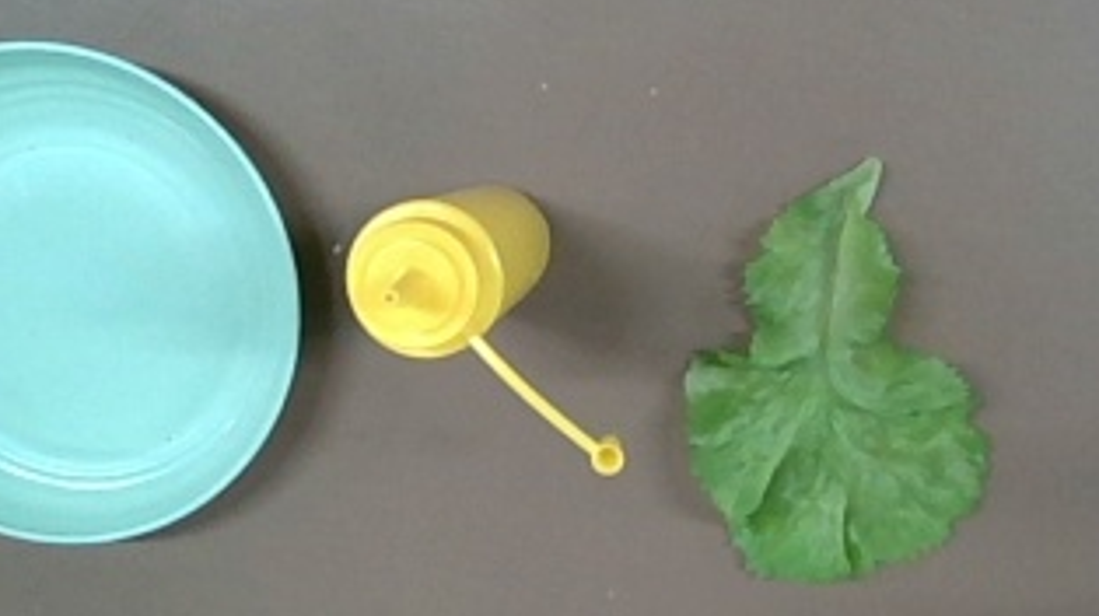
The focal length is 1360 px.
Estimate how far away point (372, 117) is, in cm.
53.7
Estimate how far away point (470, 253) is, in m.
0.401
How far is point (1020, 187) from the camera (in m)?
0.534
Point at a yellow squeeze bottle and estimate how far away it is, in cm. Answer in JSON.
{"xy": [439, 267], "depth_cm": 39.5}
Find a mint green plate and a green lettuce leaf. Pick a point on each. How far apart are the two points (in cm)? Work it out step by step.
Mint green plate: at (43, 257), depth ~ 54.5 cm
Green lettuce leaf: at (838, 435), depth ~ 54.6 cm
Difference across the image ~ 32.9 cm
Depth difference = 54.6 - 54.5 = 0.1 cm
Distance = sqrt(difference across the image**2 + depth difference**2) = sqrt(32.9**2 + 0.1**2) = 32.9 cm
